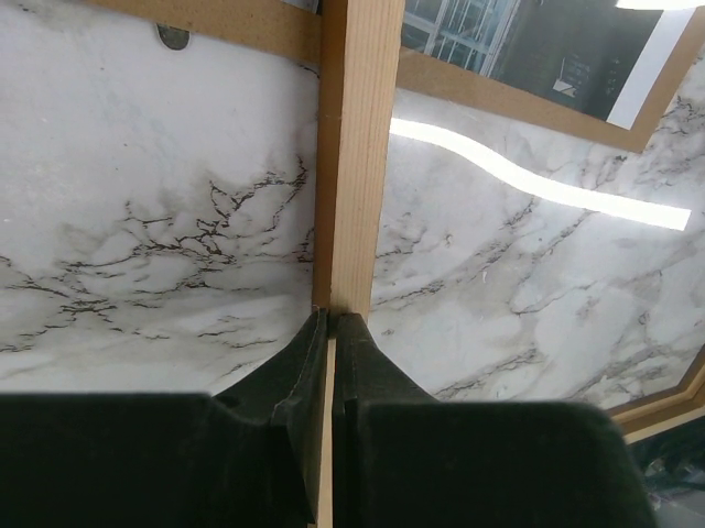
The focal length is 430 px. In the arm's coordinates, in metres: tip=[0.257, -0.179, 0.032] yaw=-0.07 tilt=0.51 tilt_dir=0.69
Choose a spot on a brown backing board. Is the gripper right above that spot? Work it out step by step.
Brown backing board: at (272, 26)
Where the gripper would land: (320, 296)
Error right in the picture ≈ -0.009 m
Error up in the picture ≈ 0.091 m
Picture right, in the arm's axes = (cos(yaw), sin(yaw)) = (cos(-0.07), sin(-0.07)) = (0.998, -0.070)
Picture up, in the arm's axes = (-sin(yaw), cos(yaw)) = (0.070, 0.998)
Move = error right × picture right + error up × picture up = -0.009 × (0.998, -0.070) + 0.091 × (0.070, 0.998) = (-0.003, 0.091) m
Goal = tip + move = (0.257, -0.179) + (-0.003, 0.091) = (0.254, -0.088) m
Distance to move = √((-0.003)² + 0.091²) = 0.091 m
Lined up (within 0.02 m)? 0.091 ≥ 0.02, so no
